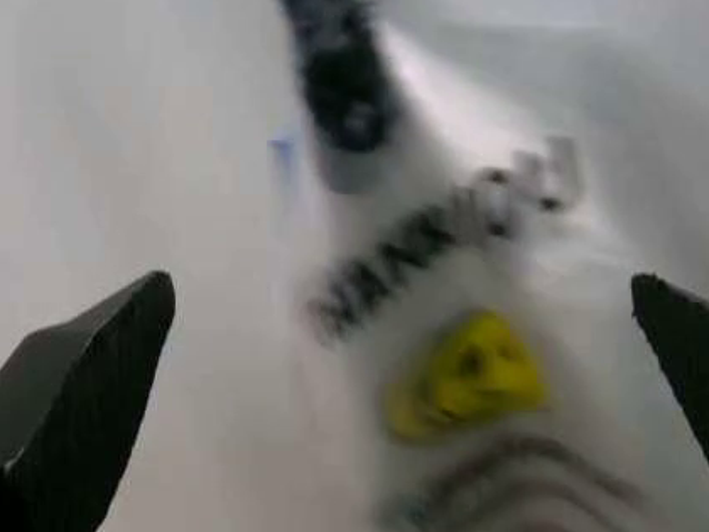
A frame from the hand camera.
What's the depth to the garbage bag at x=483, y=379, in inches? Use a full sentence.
From where the picture was taken, the garbage bag at x=483, y=379 is about 15.5 in away.
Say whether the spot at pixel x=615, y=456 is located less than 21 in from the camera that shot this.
Yep.
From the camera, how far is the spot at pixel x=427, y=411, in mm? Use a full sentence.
Looking through the camera, the spot at pixel x=427, y=411 is about 406 mm away.
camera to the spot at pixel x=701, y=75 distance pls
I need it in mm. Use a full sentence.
The range from the camera to the spot at pixel x=701, y=75 is 303 mm.
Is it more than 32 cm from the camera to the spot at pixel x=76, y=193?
Yep.
